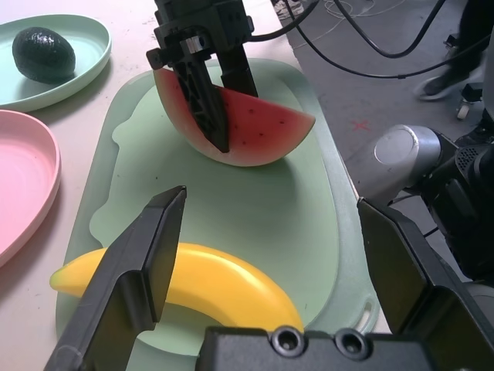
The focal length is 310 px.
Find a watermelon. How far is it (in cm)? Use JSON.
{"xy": [266, 131], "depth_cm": 21.1}
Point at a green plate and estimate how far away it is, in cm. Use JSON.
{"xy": [88, 32], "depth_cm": 39.3}
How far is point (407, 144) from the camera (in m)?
0.45
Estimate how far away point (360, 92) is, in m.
1.77
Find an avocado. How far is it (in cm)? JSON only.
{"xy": [43, 54], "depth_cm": 31.3}
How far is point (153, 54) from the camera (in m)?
0.20
